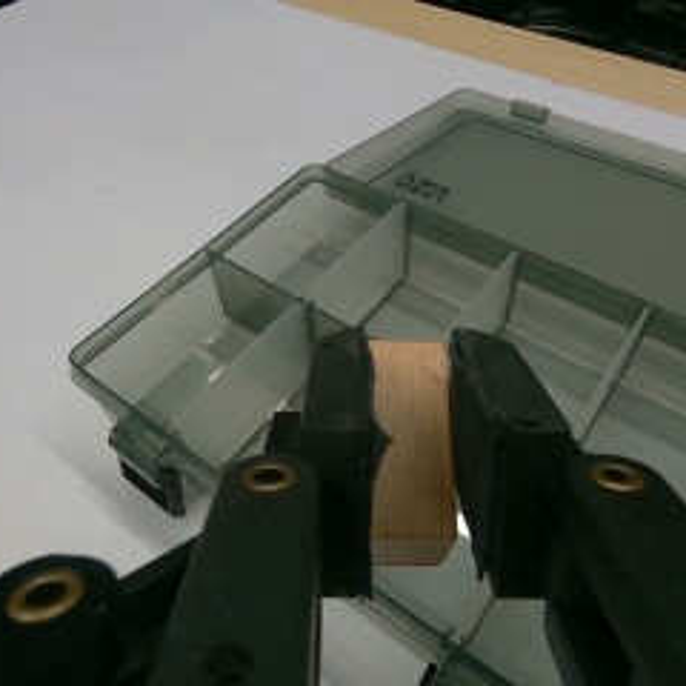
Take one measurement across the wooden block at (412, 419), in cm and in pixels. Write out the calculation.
Physical size ~ 3.4 cm
Edge pixels: (411, 341), (414, 563)
Size in the image = sqrt((414 - 411)**2 + (563 - 341)**2) = 222 px
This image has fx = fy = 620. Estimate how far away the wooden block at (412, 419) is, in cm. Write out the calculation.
Depth = focal length * physical size / size in the image = 620 * 3.4 / 222 = 9.5 cm
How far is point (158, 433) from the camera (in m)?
0.182
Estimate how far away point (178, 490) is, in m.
0.195
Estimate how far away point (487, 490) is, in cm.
7.7
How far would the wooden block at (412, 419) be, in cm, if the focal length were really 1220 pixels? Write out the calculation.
Depth = focal length * physical size / size in the image = 1220 * 3.4 / 222 = 18.7 cm
